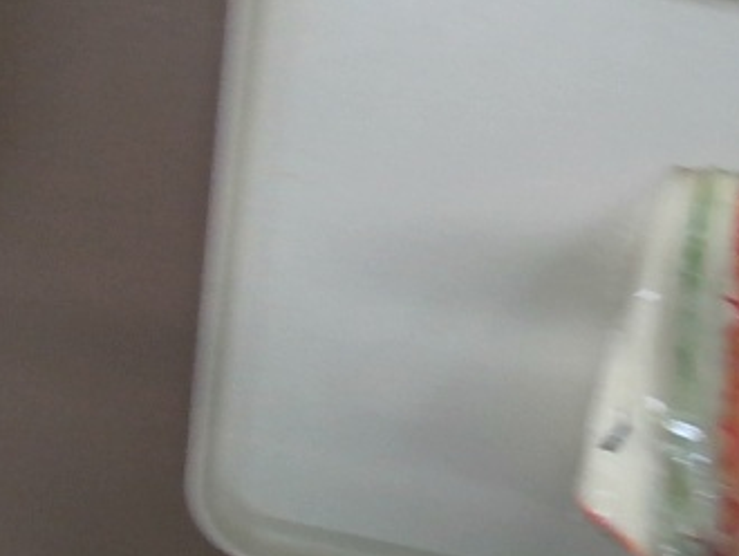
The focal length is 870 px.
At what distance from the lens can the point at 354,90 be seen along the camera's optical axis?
33.1cm

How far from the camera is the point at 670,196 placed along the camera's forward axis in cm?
30.5

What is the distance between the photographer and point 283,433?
37.2 centimetres

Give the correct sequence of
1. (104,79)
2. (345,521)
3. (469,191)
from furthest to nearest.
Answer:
(345,521), (104,79), (469,191)

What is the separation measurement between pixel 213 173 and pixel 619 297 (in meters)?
0.165

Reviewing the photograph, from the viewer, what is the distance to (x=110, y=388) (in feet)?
1.268

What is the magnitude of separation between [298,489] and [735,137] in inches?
8.99

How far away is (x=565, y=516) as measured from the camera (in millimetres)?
352

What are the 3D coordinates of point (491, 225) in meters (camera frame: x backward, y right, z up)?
(-0.331, 0.047, 0.020)

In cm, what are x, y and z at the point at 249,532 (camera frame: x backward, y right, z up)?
(-38.6, -5.1, -11.2)

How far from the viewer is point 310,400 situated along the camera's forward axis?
14.40 inches

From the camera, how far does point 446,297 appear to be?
0.342 meters

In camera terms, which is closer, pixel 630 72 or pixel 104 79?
pixel 630 72

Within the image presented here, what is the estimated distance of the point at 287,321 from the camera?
1.179 ft

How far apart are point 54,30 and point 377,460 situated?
210 millimetres

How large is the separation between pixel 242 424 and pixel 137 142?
122 millimetres

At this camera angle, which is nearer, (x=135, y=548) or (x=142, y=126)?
(x=142, y=126)

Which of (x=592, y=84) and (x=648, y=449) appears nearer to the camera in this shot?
(x=648, y=449)

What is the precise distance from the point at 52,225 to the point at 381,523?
0.601 feet

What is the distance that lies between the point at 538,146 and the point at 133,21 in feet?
0.522

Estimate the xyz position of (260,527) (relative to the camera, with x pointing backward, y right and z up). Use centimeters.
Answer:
(-38.5, -4.7, -11.0)

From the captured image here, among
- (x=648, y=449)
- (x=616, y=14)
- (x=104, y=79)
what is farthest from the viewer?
(x=104, y=79)

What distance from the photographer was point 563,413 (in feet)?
1.122
